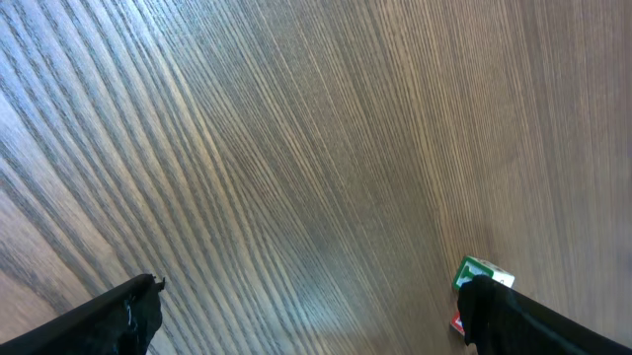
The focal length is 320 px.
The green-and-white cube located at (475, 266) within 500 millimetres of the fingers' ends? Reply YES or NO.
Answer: YES
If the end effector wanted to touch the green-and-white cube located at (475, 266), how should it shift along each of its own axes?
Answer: right by 133 millimetres / down by 111 millimetres / forward by 136 millimetres
